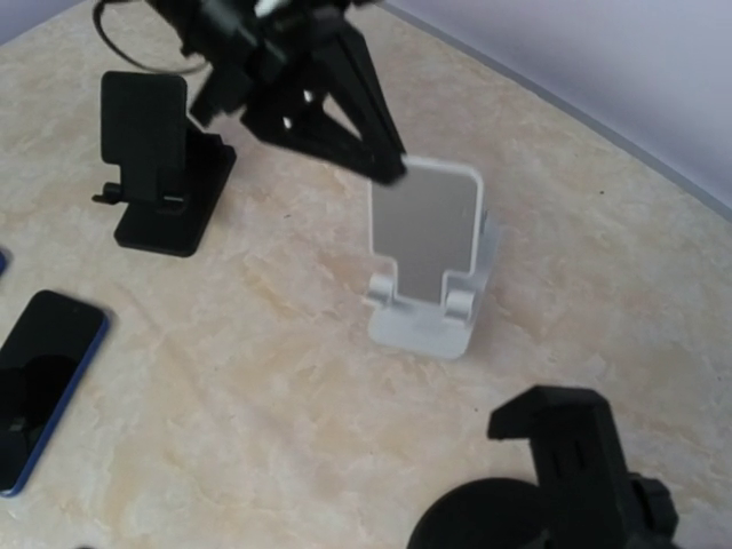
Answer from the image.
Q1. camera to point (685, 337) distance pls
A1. 0.398 m

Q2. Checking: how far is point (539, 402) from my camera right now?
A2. 0.145 m

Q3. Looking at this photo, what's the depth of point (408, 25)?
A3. 0.602 m

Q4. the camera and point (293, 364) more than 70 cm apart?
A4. no

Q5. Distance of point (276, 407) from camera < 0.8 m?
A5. yes

